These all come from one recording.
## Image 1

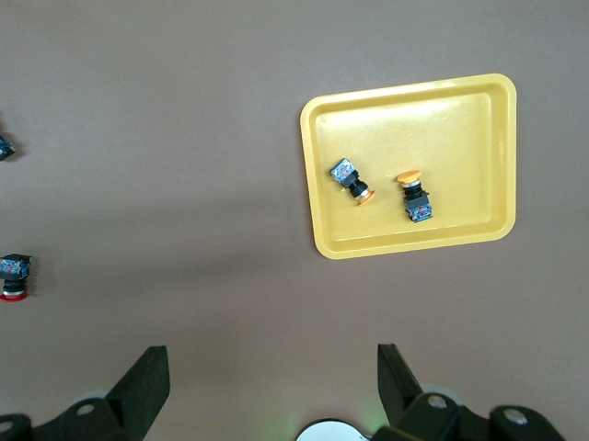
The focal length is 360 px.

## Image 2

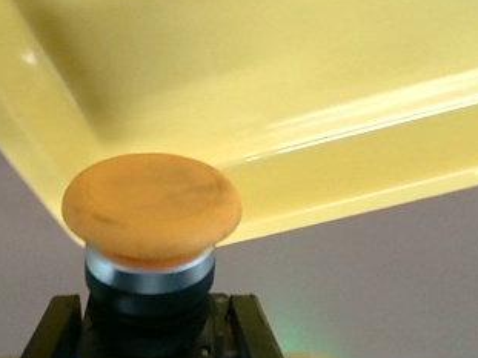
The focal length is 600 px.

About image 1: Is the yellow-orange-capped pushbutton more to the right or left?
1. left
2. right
2
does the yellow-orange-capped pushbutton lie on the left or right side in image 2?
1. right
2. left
2
